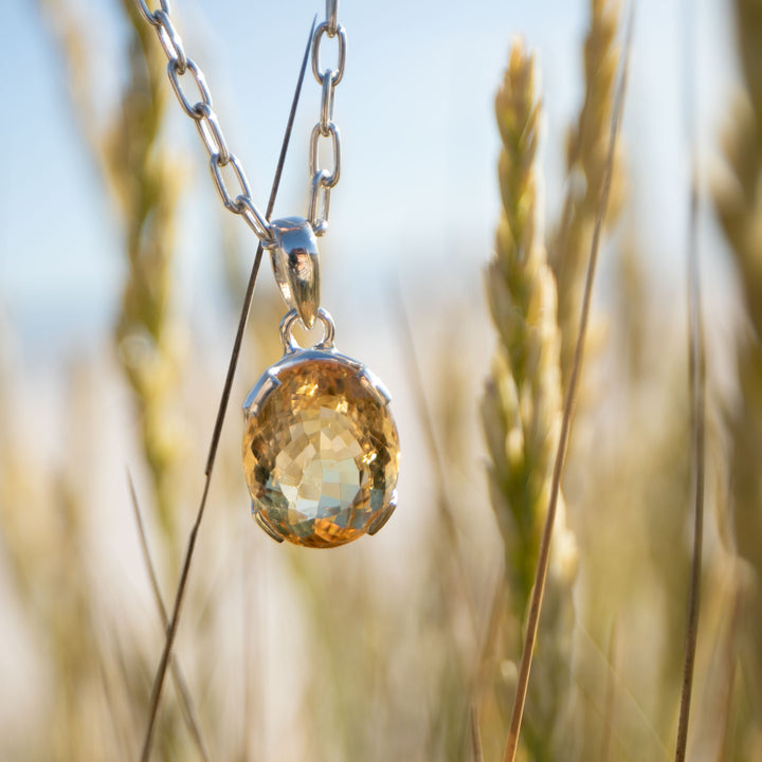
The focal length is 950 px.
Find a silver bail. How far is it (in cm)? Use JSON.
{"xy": [296, 267], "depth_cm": 6.9}
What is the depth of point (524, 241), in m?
0.054
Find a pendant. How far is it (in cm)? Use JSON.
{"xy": [318, 424], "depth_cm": 6.7}
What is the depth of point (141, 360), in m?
0.085
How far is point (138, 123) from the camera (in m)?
0.079
